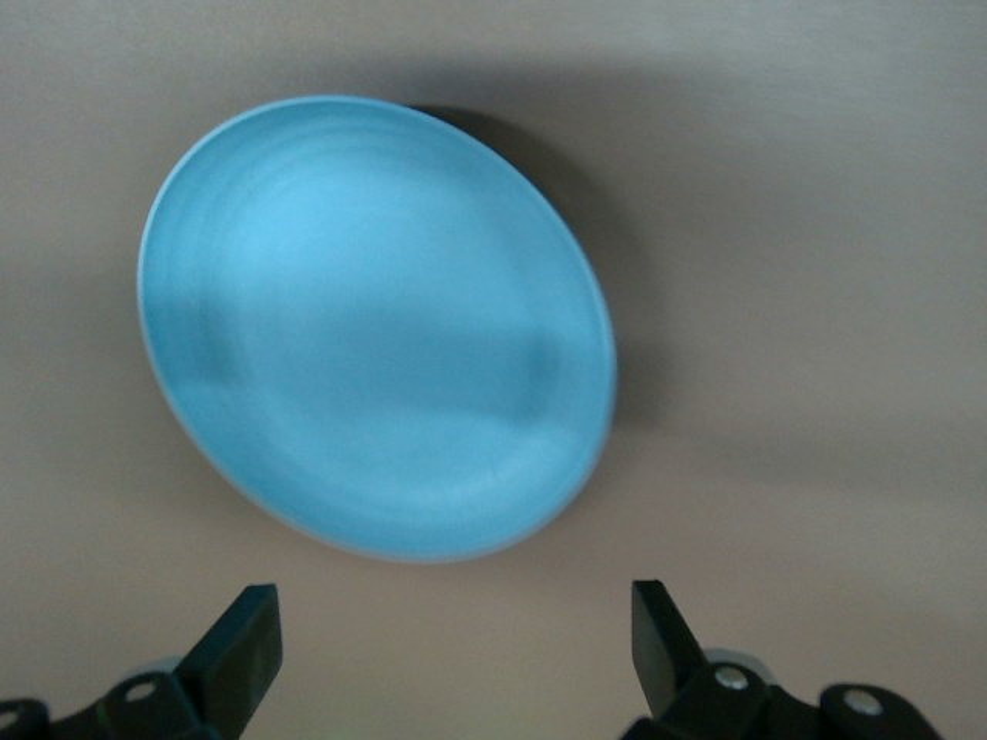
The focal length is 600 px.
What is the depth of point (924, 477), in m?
0.239
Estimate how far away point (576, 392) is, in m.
0.244
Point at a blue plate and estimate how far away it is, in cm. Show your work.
Pixel: (375, 322)
Edge pixels: (194, 147), (558, 511)
Apparent span = √((558 − 194)² + (511 − 147)²) = 515 px
Real span ≈ 20.7 cm
Depth = focal length × real span / apparent span = 600 × 20.7 / 515 = 24.1 cm
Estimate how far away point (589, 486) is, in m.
0.274
